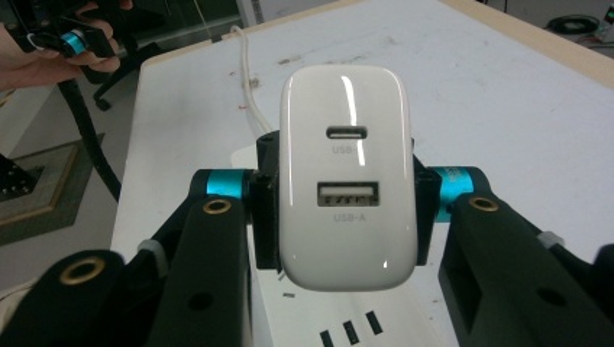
From the image, the width of the white charger seen at [348, 234] is estimated at 3.5 cm.
At its longest, the white charger seen at [348, 234] measures roughly 5.9 cm.
